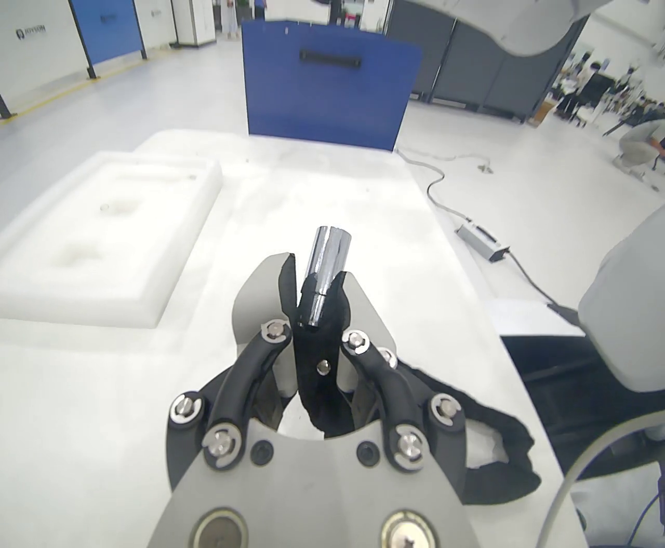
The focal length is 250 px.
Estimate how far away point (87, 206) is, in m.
0.312
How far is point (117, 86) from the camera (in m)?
2.733
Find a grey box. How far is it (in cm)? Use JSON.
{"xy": [476, 240], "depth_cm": 138.6}
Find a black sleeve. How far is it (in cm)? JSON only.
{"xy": [499, 450], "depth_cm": 20.3}
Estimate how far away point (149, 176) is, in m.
0.379
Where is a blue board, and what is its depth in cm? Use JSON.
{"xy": [333, 94], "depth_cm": 58.9}
